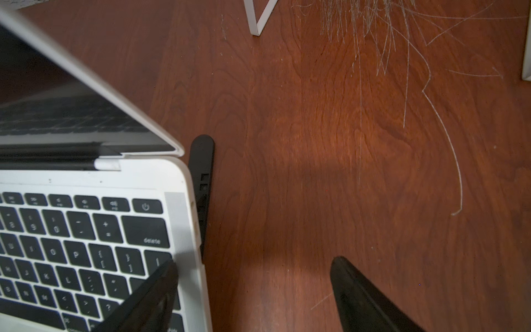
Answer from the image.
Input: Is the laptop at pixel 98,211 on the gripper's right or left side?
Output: Left
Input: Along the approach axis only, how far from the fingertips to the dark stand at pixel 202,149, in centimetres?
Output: 14.5 centimetres
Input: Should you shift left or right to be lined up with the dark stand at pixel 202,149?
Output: Left
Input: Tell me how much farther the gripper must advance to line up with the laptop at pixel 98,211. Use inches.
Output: 1.0 inches
